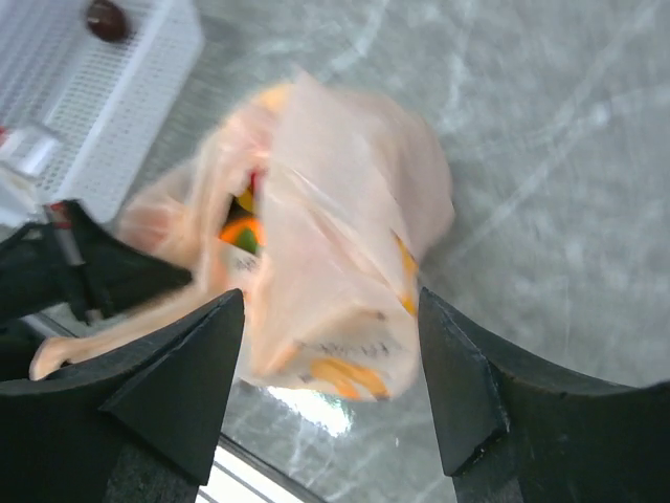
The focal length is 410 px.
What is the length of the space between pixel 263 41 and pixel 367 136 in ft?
1.12

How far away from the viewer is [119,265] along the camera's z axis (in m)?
0.34

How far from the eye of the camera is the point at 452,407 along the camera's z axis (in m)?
0.10

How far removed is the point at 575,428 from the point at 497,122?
41.6 centimetres

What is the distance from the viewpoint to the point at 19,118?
54.4 cm

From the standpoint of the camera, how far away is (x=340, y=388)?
9.79 inches

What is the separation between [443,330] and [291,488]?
1.094ft

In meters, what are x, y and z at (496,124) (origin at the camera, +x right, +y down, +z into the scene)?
(0.155, -0.127, 0.414)

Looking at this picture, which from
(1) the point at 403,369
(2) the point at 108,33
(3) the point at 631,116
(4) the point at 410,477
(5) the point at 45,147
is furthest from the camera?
(2) the point at 108,33

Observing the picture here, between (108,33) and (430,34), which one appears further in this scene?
(108,33)

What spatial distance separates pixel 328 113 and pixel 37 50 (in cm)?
51.3

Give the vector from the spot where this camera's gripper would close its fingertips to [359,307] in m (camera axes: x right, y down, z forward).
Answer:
(0.014, 0.012, 0.065)

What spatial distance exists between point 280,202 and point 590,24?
396 millimetres

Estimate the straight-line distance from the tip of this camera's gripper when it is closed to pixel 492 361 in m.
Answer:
0.07

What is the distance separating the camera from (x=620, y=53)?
0.40m

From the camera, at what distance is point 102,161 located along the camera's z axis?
1.407ft

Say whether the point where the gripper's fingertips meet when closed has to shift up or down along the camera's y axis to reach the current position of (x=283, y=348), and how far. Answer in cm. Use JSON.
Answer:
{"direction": "down", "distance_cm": 3.9}

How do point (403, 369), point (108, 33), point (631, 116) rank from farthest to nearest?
point (108, 33) > point (631, 116) > point (403, 369)

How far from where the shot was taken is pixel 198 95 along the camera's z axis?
0.52m

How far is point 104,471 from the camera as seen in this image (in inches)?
2.65

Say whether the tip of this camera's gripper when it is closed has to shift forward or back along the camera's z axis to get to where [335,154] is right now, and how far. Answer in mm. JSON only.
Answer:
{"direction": "forward", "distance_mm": 104}

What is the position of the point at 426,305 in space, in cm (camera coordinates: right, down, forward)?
(2.7, 1.8, 13.3)

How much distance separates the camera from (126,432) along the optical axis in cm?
7.1

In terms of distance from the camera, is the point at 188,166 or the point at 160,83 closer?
the point at 188,166

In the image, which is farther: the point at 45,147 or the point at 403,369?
the point at 45,147

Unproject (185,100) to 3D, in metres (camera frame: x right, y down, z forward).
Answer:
(-0.201, -0.191, 0.521)

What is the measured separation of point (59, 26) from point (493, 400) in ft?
2.35
